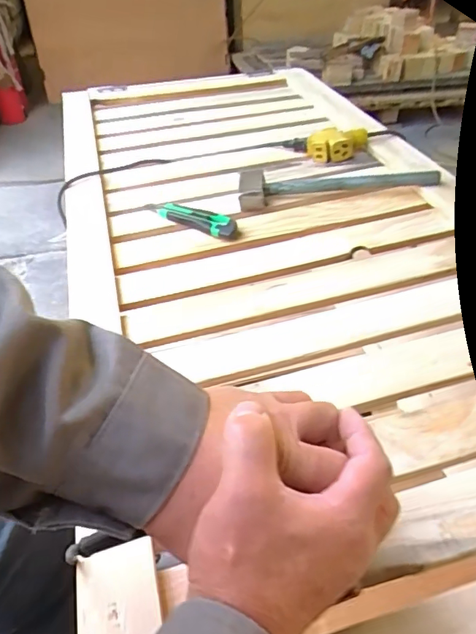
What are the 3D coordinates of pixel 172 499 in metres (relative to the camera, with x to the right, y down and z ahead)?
(-0.034, 0.095, 0.249)

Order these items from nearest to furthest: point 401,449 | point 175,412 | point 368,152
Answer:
point 175,412
point 401,449
point 368,152

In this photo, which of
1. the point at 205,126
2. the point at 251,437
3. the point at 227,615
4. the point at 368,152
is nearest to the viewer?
the point at 227,615

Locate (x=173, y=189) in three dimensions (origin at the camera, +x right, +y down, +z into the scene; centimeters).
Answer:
(-11.3, -22.5, 84.5)

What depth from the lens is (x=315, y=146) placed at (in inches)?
35.69

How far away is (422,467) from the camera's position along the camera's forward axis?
42.8cm

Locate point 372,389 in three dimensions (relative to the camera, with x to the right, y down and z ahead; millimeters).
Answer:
(137, 75, 491)

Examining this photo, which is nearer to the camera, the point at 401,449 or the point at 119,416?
the point at 119,416

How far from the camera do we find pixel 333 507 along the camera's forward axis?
24.0 centimetres

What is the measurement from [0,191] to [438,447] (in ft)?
6.784

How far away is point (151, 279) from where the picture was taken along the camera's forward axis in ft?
2.235

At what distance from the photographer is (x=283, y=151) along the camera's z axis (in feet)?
3.134

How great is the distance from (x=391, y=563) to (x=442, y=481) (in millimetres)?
88

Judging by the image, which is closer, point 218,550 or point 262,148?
point 218,550

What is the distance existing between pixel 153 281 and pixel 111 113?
638 millimetres

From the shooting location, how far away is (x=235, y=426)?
250 millimetres

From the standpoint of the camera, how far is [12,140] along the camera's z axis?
2524 millimetres

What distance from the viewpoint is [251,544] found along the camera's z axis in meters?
0.217

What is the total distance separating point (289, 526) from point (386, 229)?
584 mm

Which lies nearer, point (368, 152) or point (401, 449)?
point (401, 449)

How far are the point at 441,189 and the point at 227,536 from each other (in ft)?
2.372

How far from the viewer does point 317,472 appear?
26.8 centimetres

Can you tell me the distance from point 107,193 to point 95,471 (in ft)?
2.180
